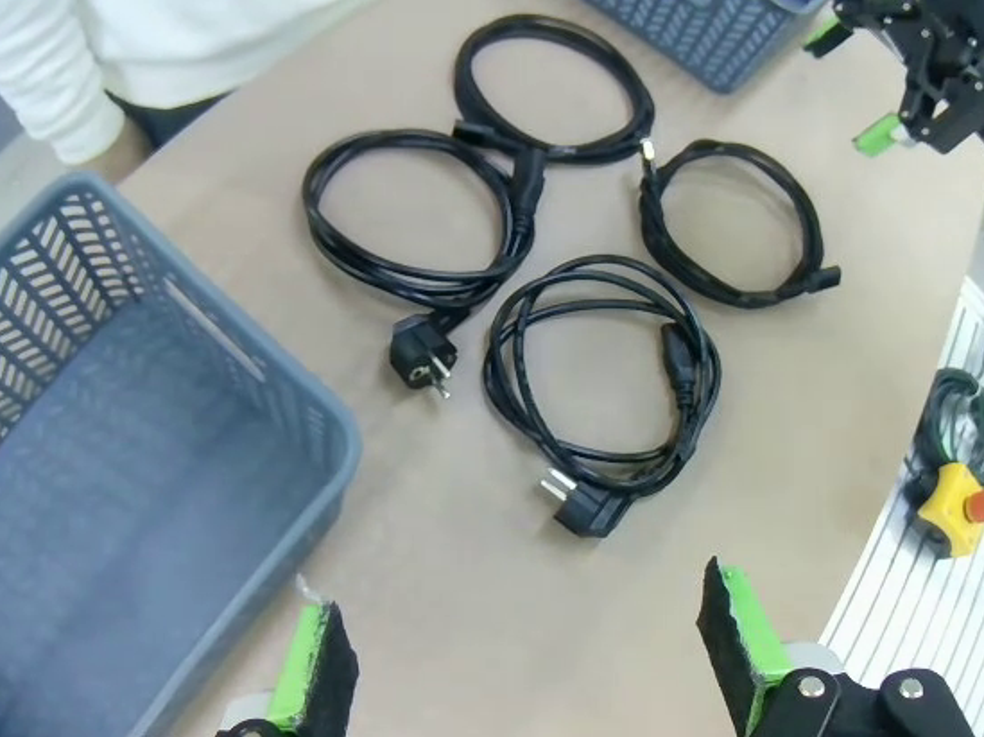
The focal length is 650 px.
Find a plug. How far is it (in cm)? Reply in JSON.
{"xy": [590, 510], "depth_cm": 37.4}
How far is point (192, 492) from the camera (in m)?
0.35
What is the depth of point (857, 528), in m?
0.45
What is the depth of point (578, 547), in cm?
39.8
